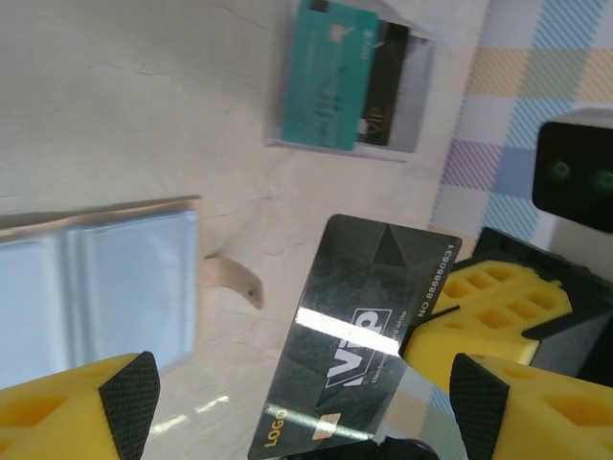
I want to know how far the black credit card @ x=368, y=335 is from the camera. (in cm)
About 11.7cm
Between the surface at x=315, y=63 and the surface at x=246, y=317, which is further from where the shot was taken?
The surface at x=246, y=317
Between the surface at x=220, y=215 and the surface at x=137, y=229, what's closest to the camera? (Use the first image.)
The surface at x=137, y=229
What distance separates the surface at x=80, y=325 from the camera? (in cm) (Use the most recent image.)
About 17.6cm
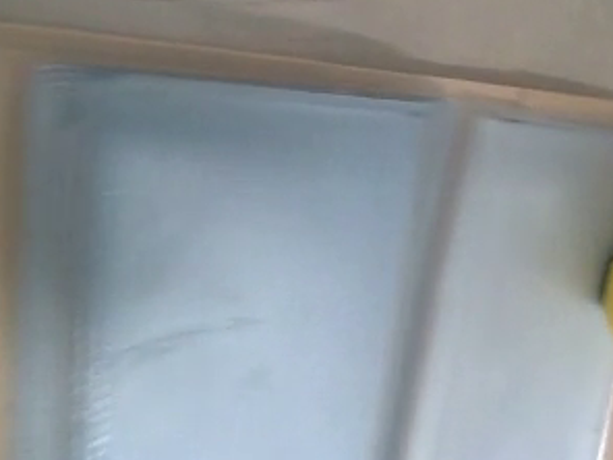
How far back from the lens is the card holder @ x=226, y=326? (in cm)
About 14.6cm
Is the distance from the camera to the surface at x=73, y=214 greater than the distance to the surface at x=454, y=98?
No
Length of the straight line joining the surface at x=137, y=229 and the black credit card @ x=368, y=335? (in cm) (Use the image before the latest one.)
About 13.0cm
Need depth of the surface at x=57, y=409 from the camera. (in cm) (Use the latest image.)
About 13.8cm
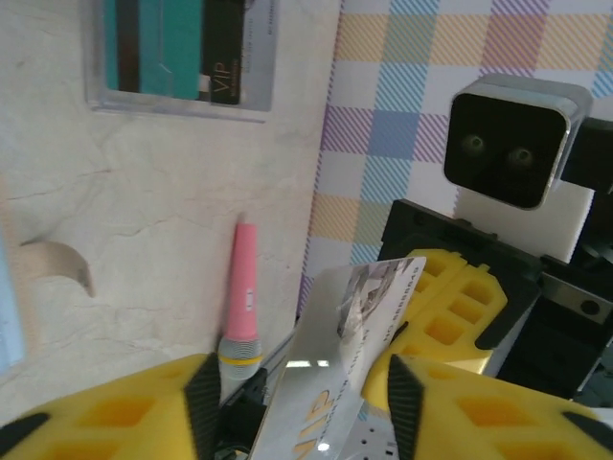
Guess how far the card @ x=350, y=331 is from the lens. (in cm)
About 9.5cm
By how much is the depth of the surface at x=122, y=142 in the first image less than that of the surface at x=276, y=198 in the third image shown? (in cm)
35.5cm
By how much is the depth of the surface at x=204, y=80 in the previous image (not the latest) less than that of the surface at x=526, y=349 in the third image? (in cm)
2.8cm
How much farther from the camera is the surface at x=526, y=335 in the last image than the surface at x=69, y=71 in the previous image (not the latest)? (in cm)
3.6cm
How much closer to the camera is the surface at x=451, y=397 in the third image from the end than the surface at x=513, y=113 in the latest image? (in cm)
4.0cm
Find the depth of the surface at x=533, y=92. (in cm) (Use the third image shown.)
About 13.0cm
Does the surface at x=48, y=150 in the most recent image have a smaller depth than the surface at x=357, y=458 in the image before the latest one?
No
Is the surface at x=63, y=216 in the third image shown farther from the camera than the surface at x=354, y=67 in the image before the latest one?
Yes
